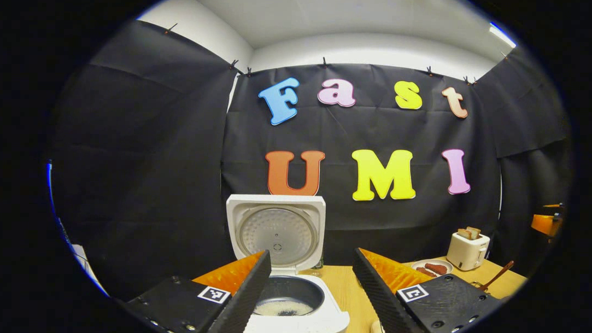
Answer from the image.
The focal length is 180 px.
Between the point at (232, 277) and the point at (219, 87), which is at greater depth?
Answer: the point at (219, 87)
Between the point at (174, 147) and the point at (399, 176), which is at greater depth?
Answer: the point at (399, 176)
What distance is the point at (420, 165) from the camera at?
Answer: 79 centimetres
